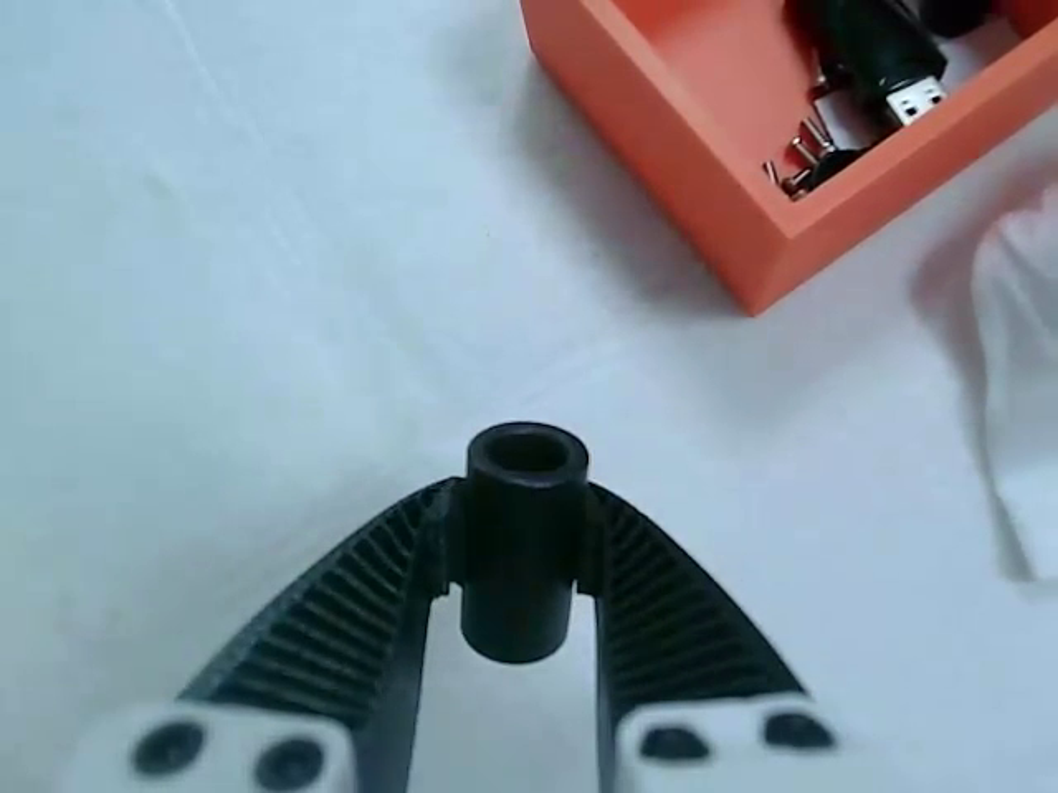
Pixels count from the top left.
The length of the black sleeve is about 4.3 cm.
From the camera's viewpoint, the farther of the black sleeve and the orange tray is the orange tray.
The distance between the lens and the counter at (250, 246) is 21.6 cm.
